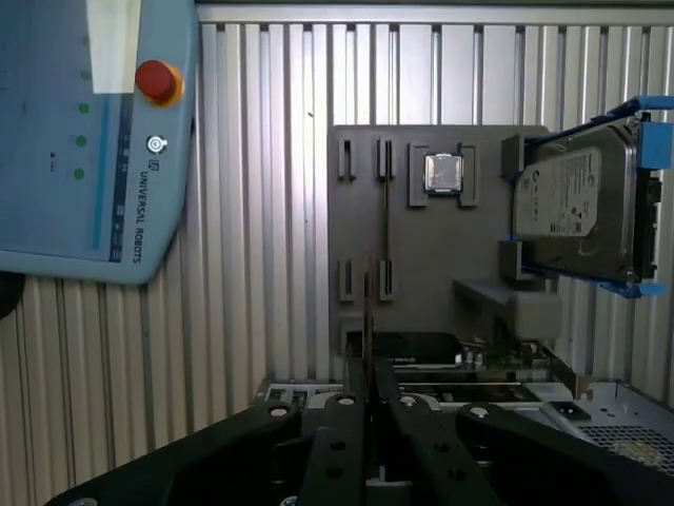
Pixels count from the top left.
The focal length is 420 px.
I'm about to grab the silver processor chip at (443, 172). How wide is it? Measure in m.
0.033 metres
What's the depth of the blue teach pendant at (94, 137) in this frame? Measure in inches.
13.8 inches
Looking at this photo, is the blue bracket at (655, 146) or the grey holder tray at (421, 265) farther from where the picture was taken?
The grey holder tray
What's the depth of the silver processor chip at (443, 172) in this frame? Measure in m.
0.373 metres
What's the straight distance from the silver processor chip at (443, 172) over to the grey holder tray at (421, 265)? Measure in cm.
8.7 centimetres
